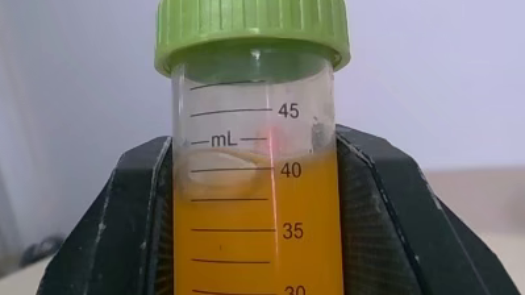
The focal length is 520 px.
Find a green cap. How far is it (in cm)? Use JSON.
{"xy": [241, 3], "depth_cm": 7.8}
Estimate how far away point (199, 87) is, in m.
0.083
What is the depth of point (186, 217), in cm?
8.4
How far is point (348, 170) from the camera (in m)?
0.085
